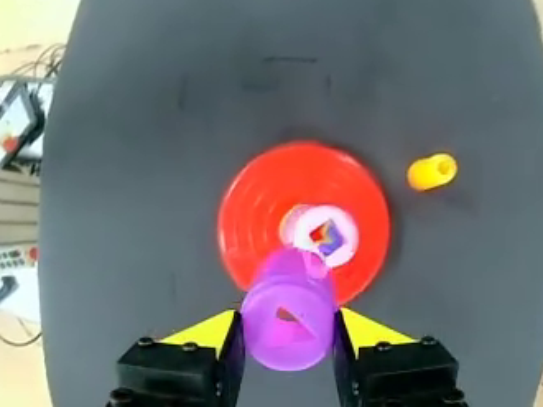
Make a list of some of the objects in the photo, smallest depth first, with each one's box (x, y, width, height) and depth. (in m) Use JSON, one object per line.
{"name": "yellow cup", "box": [406, 153, 51, 38], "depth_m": 0.319}
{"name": "red plate", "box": [217, 142, 173, 163], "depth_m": 0.335}

